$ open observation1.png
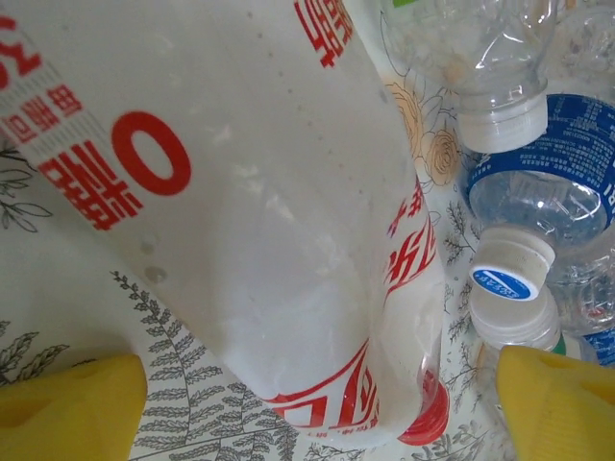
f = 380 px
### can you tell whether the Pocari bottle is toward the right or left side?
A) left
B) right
B) right

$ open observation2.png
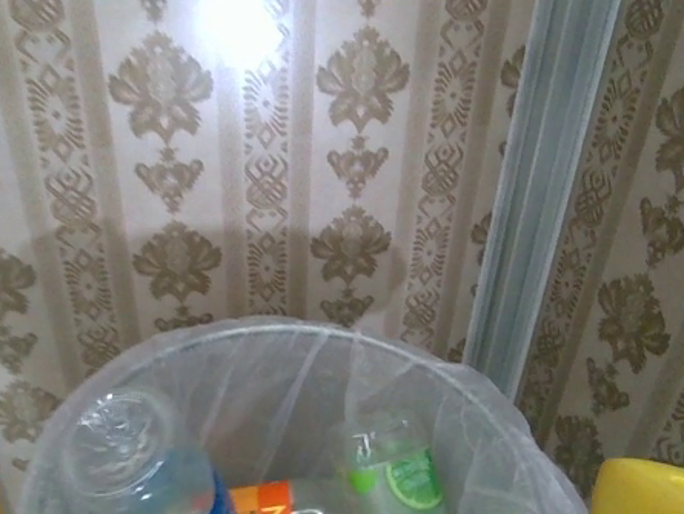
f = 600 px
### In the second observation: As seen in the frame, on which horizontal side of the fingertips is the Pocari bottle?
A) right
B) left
B) left

